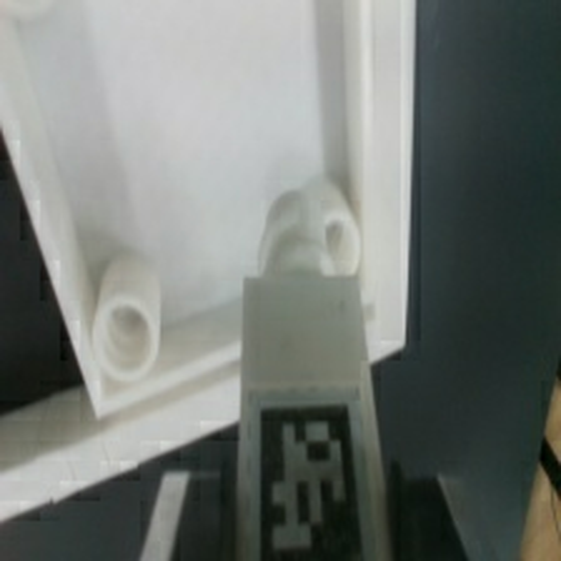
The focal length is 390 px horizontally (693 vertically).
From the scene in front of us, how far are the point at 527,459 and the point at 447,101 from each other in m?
0.243

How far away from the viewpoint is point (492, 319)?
0.993ft

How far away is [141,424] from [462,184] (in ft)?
0.710

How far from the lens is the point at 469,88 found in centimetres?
23.9

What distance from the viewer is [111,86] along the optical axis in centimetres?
19.8

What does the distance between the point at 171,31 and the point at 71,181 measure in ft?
0.228

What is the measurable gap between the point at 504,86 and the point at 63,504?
1.077 feet

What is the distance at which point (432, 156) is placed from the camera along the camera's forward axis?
248 mm

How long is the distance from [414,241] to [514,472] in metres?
0.205

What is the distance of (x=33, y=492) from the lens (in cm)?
22.7

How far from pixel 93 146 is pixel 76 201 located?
0.81 inches

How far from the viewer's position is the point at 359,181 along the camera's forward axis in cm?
21.5

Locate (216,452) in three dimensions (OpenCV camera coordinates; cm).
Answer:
(-5.0, 7.2, 29.0)

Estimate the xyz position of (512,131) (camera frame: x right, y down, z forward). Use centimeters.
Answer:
(14.5, -5.2, 25.3)

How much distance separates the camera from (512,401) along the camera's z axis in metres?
0.339

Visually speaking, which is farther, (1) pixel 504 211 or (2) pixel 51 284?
(1) pixel 504 211

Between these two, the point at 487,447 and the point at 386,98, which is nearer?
the point at 386,98

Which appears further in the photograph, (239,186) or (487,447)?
(487,447)

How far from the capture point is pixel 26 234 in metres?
0.209

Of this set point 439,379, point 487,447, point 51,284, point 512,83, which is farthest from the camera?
point 487,447

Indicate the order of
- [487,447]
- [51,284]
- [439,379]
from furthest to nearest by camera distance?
[487,447] > [439,379] > [51,284]

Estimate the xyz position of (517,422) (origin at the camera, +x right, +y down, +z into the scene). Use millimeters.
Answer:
(205, 72, 350)

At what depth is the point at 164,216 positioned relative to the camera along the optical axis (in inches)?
8.86
